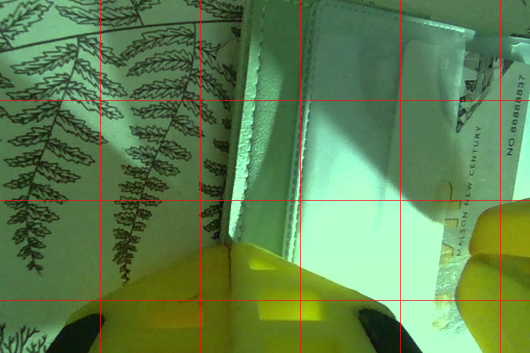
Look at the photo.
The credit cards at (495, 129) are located 9.2 cm from the end effector's fingertips.
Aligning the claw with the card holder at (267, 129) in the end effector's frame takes 0.8 cm to the right and 2.9 cm up.
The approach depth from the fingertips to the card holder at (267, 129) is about 1.3 cm.
